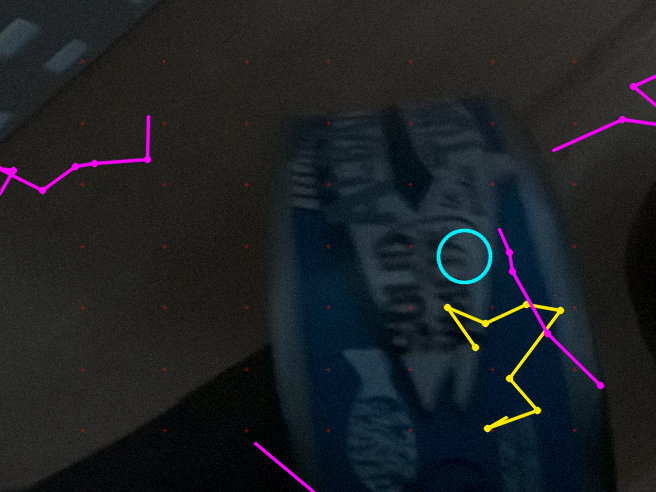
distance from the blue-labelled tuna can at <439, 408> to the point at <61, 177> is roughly 11.5 centimetres
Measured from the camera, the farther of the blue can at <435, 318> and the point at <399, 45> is the point at <399, 45>.
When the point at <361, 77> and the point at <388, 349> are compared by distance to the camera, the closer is the point at <388, 349>.
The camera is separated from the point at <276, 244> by 8.1 centimetres.
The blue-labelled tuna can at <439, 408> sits 7.3 centimetres from the camera.
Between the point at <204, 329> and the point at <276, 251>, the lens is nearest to the point at <276, 251>.
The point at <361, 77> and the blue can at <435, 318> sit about 9.1 centimetres from each other.
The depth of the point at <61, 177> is 16.1 centimetres.
